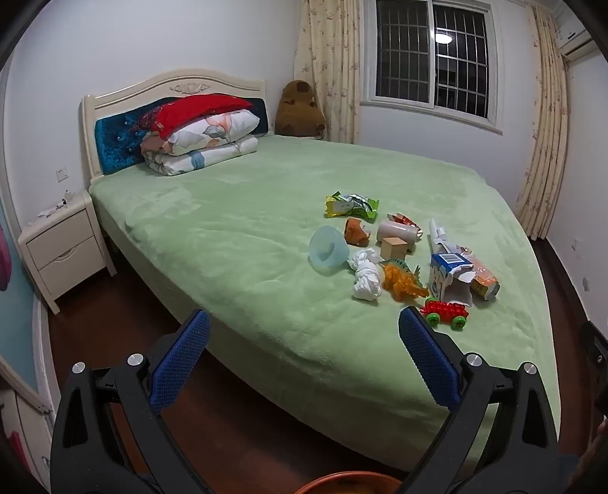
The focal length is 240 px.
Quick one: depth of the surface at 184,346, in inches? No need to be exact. 3 inches
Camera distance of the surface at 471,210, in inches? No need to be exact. 25 inches
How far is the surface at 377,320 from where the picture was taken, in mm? 280 millimeters
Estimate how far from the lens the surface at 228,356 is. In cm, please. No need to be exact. 41 centimeters
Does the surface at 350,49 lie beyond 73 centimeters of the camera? yes
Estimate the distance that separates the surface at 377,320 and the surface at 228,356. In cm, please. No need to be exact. 30 centimeters
